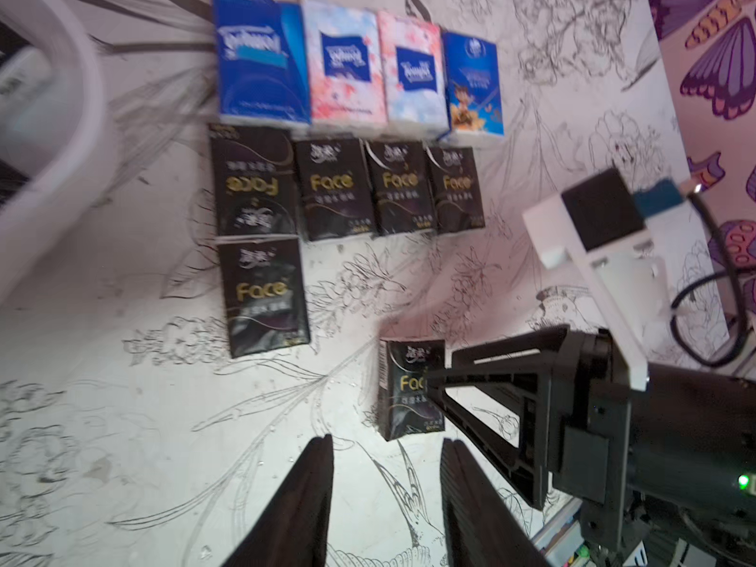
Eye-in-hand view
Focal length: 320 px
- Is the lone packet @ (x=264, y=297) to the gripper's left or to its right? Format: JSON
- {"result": "left"}
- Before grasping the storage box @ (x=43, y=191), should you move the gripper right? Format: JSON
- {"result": false}
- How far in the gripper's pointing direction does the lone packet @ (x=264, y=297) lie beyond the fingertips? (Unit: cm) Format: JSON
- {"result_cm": 10.1}
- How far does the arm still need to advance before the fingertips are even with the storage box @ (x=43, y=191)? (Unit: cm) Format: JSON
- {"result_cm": 6.0}
